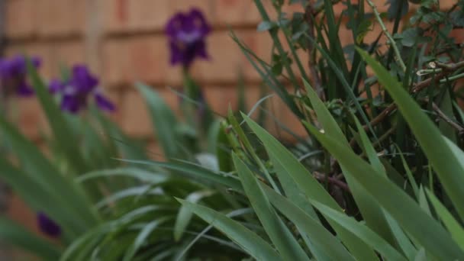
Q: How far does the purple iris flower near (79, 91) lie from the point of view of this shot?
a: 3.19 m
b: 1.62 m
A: b
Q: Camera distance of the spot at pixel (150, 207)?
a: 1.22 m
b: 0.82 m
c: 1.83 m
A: a
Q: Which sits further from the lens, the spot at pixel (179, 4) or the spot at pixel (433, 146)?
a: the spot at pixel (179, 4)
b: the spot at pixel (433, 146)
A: a
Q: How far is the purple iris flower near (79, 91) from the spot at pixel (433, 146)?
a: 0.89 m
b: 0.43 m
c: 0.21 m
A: a
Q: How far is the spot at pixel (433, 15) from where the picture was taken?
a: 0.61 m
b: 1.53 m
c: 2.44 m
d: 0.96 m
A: d
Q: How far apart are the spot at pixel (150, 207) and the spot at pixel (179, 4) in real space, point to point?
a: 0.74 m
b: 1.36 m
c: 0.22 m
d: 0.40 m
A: a
